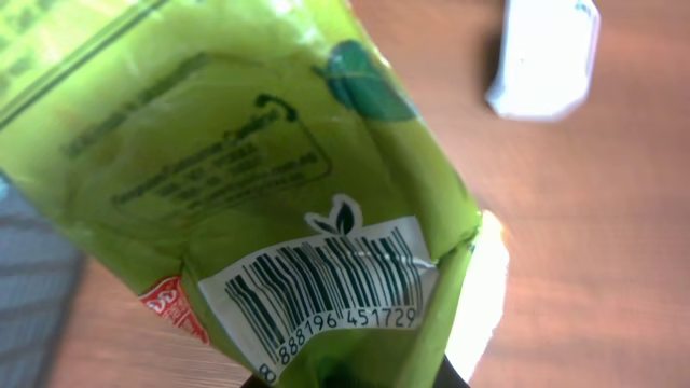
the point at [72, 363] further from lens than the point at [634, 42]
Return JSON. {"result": false}
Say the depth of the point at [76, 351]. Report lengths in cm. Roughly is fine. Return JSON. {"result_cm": 37}
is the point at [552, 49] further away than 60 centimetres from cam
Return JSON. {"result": false}
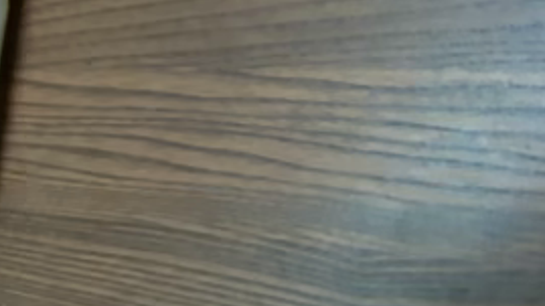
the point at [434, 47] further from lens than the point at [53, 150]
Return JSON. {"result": false}
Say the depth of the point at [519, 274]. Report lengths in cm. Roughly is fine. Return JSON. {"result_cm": 25}
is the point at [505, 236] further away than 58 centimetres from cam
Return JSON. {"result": false}
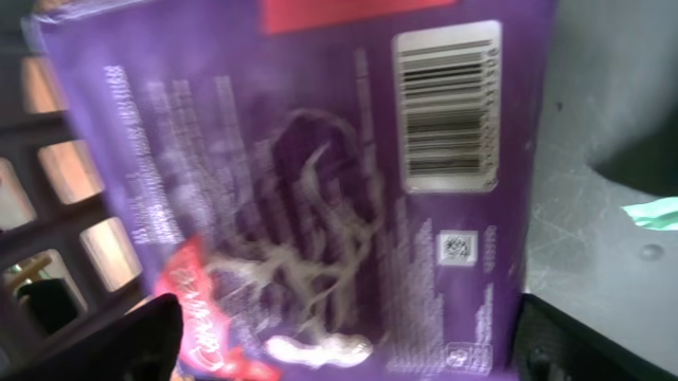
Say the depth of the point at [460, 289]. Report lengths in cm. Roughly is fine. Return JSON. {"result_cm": 8}
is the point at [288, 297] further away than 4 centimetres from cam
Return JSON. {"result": true}
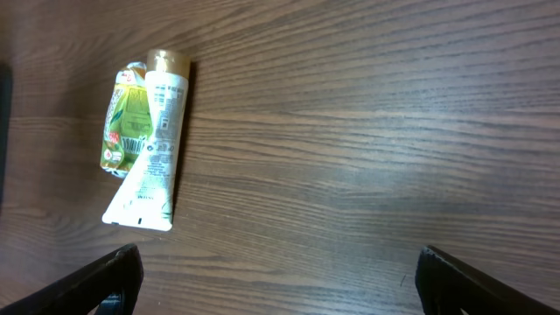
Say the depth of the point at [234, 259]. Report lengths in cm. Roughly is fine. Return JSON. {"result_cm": 32}
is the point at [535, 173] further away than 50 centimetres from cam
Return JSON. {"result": false}
